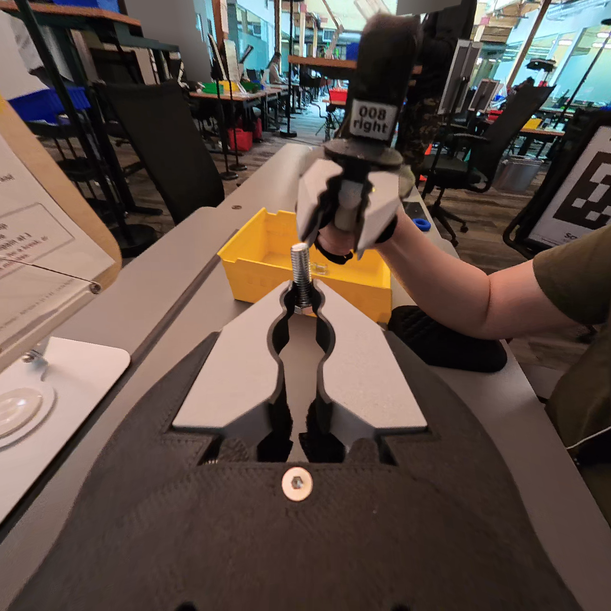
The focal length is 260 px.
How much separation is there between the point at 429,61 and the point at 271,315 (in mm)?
2158

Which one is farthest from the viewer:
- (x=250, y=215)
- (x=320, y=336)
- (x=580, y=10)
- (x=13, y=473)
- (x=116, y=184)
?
(x=580, y=10)

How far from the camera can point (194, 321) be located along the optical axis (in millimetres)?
439

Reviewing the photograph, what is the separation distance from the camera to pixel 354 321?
0.329 feet

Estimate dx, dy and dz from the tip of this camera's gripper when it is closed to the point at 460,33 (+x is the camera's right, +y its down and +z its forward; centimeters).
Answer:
(86.4, -150.3, 128.0)

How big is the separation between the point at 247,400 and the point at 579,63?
763.3 cm

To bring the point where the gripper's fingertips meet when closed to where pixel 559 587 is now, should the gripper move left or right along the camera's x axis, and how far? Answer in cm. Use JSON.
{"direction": "right", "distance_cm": 4.1}

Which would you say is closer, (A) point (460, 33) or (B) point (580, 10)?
(A) point (460, 33)

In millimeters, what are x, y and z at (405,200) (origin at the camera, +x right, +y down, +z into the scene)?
(412, -431, 1056)

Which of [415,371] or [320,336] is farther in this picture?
[320,336]

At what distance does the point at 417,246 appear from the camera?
0.360 m

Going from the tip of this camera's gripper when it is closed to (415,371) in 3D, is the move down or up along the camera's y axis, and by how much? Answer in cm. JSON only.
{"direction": "down", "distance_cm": 3.5}

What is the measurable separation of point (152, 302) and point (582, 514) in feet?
2.121

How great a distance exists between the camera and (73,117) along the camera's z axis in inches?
53.84

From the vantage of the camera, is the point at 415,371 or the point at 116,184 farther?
the point at 116,184

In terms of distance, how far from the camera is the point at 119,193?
7.086ft

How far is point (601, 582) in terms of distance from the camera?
23.4 centimetres

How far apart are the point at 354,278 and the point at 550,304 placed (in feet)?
1.039

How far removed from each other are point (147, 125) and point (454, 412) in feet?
3.463

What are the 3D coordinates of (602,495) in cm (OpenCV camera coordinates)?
(32.3, 20.7, 27.9)

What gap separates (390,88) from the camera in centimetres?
21.0

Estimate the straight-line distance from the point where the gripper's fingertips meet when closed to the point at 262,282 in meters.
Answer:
0.292

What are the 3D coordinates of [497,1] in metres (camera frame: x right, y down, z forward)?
(3.443, -5.447, 4.588)

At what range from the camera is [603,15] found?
4.177 m

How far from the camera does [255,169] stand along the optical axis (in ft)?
11.438

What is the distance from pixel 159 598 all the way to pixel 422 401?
6.5cm

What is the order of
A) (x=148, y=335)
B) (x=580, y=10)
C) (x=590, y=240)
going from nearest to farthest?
1. (x=590, y=240)
2. (x=148, y=335)
3. (x=580, y=10)
